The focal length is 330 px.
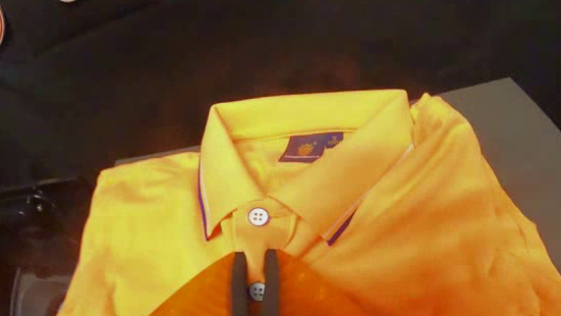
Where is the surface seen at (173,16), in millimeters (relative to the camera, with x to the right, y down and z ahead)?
(-186, -279, 500)

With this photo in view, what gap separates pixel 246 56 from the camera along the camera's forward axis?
0.58 metres

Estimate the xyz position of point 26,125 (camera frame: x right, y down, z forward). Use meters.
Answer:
(-0.656, -0.070, 0.662)

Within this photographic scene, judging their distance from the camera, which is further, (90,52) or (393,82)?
(393,82)

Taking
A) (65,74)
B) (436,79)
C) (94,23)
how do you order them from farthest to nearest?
(436,79)
(65,74)
(94,23)

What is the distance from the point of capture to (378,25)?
55.8cm

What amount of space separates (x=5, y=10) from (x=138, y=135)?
1.499 ft

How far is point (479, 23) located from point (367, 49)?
286mm

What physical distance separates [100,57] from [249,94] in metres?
0.32

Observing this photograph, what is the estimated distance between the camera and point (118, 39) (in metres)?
0.52

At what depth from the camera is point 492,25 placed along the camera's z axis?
0.57m

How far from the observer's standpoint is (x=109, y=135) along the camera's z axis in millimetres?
706

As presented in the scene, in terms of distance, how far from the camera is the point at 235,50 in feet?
1.87

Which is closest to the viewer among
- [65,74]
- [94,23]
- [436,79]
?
[94,23]

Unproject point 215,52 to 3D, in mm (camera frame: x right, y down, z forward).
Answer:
(-119, -221, 568)

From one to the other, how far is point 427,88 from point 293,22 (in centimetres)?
36.3

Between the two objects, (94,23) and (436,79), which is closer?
(94,23)

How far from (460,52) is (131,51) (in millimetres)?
699

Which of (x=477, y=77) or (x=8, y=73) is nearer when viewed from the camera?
(x=8, y=73)

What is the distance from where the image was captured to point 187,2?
0.48m

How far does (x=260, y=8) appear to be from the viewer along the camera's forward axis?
50.9cm

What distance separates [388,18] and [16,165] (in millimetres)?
1124

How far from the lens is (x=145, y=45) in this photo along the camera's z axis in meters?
0.54
